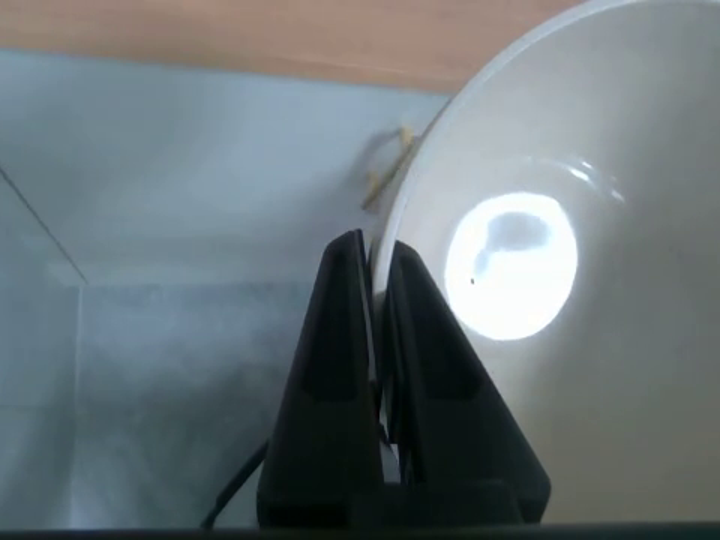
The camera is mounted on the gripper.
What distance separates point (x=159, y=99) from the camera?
About 0.379 m.
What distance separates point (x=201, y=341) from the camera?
About 0.962 m.
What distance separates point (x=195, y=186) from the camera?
About 0.535 m.
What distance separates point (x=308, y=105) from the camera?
About 0.415 m.
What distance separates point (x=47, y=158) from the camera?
About 0.434 m.
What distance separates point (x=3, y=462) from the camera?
About 0.550 m.
